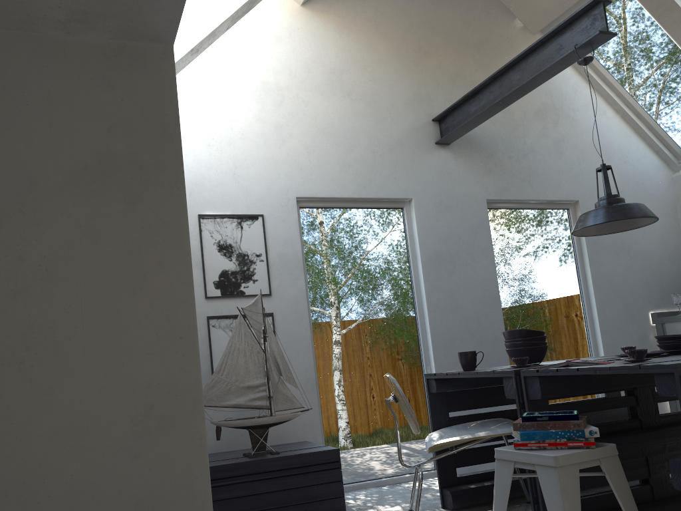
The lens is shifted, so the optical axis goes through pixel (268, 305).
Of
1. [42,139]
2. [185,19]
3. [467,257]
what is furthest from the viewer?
[467,257]

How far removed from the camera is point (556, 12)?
4912mm

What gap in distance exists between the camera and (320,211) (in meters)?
4.39

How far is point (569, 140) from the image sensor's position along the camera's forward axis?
5.14m

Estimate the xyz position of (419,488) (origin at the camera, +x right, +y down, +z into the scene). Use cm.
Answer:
(77, 94, 299)

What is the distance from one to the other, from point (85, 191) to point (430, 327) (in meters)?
3.12

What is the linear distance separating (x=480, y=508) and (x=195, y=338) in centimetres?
224

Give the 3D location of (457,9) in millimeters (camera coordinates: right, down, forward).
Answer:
(1637, -2514, 4951)

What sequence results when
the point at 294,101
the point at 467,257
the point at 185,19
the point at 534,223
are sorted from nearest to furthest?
1. the point at 185,19
2. the point at 294,101
3. the point at 467,257
4. the point at 534,223

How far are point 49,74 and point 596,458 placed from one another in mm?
2411

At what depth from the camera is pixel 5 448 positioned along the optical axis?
182cm

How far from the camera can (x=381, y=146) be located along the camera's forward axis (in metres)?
4.52

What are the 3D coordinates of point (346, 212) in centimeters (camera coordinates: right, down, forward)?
(60, -71, 446)

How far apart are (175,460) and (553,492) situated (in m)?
1.37

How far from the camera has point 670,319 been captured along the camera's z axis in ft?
16.4

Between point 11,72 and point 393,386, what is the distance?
2.24 metres

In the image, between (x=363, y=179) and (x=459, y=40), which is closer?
(x=363, y=179)

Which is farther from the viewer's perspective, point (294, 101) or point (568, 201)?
point (568, 201)

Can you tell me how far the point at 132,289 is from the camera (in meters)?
2.01

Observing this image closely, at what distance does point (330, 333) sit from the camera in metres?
4.28

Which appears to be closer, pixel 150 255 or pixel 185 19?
pixel 150 255

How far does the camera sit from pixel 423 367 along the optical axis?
445 cm

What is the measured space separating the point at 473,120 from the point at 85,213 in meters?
3.29
